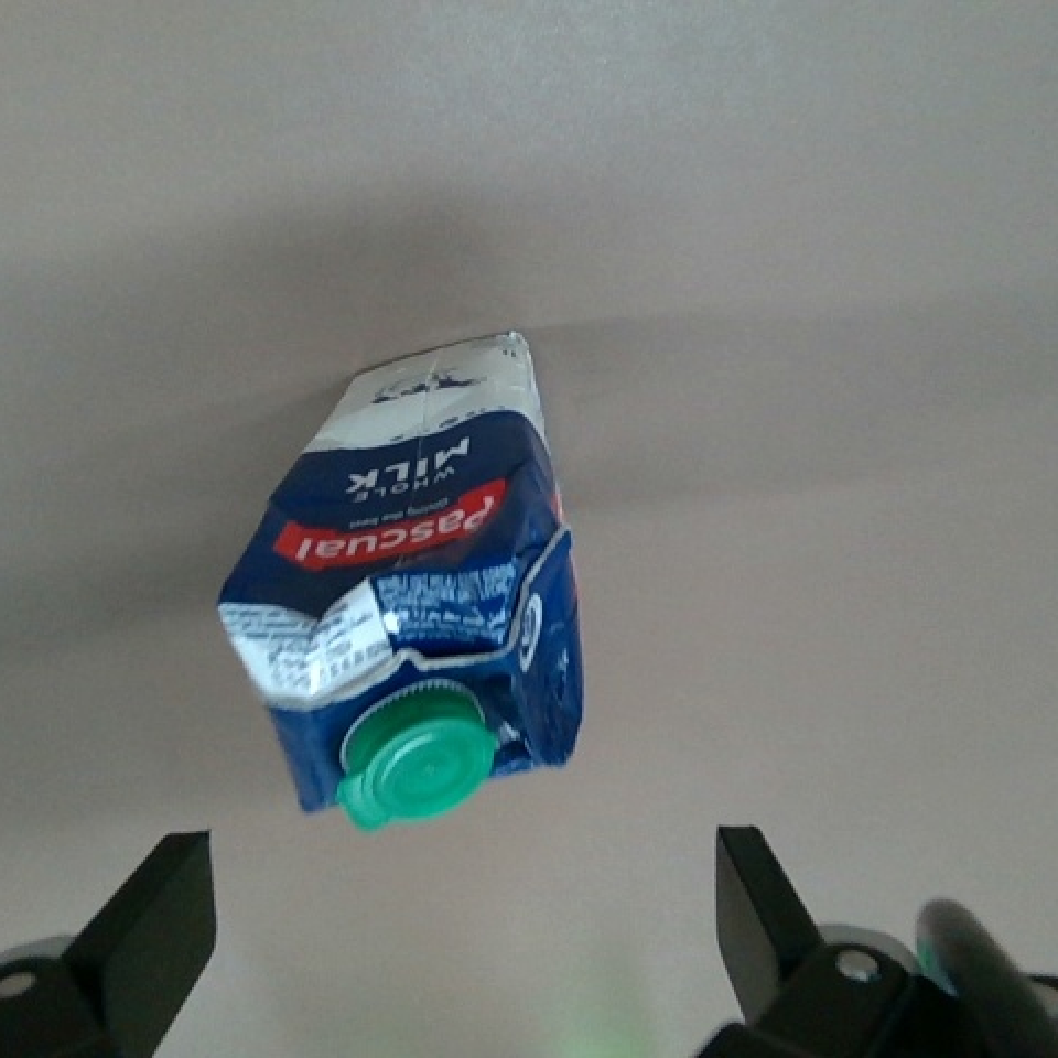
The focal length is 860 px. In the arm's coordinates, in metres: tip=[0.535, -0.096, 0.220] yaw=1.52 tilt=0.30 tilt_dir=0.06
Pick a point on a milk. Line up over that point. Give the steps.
Milk: at (417, 640)
Going straight down, the gripper lands at: (466, 759)
Gap right in the picture ~ -0.009 m
Gap up in the picture ~ 0.027 m
Picture right, in the arm's axes = (cos(yaw), sin(yaw)) = (cos(1.52), sin(1.52)) = (0.051, 0.999)
Picture up, in the arm's axes = (-sin(yaw), cos(yaw)) = (-0.999, 0.051)
Move = gap right * picture right + gap up * picture up = -0.009 * (0.051, 0.999) + 0.027 * (-0.999, 0.051) = (-0.027, -0.008) m
New position = tip + move = (0.535, -0.096) + (-0.027, -0.008) = (0.508, -0.104) m
Distance to move = sqrt((-0.027)**2 + (-0.008)**2) = 0.028 m
Lined up before the move (within 0.02 m)? 0.028 >= 0.02, so no
